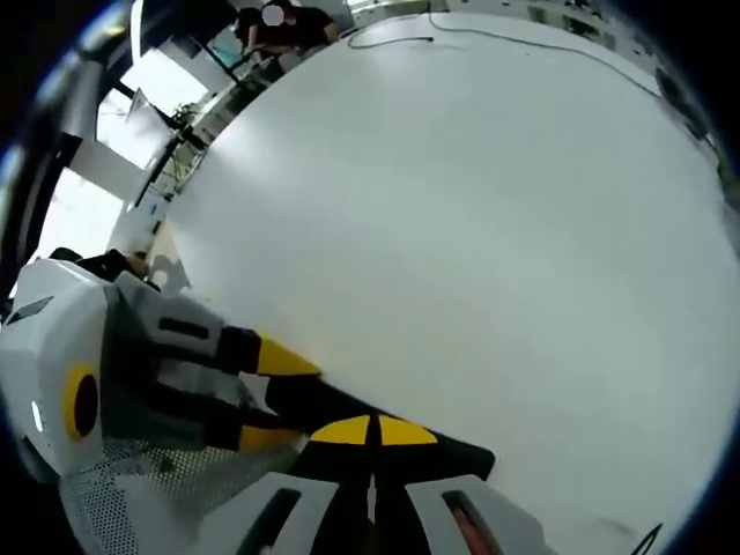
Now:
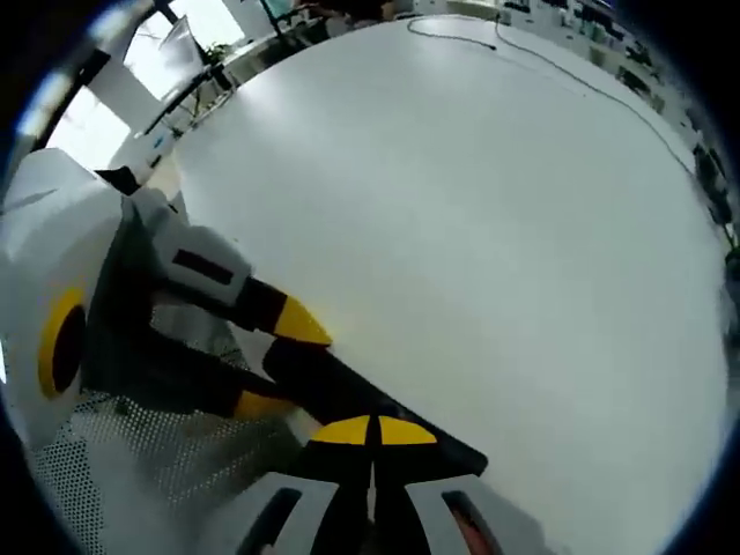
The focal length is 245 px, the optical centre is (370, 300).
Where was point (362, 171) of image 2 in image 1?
[330, 199]
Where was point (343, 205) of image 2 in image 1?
[319, 236]
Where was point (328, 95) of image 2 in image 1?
[290, 133]
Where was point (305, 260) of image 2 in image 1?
[294, 297]
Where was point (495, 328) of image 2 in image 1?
[487, 322]
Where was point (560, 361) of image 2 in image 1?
[567, 339]
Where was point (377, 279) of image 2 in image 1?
[360, 300]
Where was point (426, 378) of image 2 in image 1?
[425, 388]
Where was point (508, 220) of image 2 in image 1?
[478, 206]
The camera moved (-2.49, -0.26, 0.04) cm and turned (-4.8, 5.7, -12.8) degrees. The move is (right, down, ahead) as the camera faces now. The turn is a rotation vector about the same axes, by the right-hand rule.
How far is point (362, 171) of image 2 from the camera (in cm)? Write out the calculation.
In image 1: (330, 199)
Lens distortion: too large to triangulate
Depth by eye ≈ 18.4 cm
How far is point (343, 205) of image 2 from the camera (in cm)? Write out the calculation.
In image 1: (319, 236)
Lens distortion: small
Corrected for the turn = (319, 236) rotated by (4.8, -5.7, 12.8) degrees = (310, 199)
Shift in x = 310 - 343 = -33 px
Pixels from centre = 310 - 370 = -60 px
Depth = (focal length × move right - pixels from centre × move ahead) / shift = (245 × (-2.49) - (-60) × 0.04) / (-33) = (-610.05 - (-2.4)) / (-33) = -607.65 / (-33) = 18.4 cm
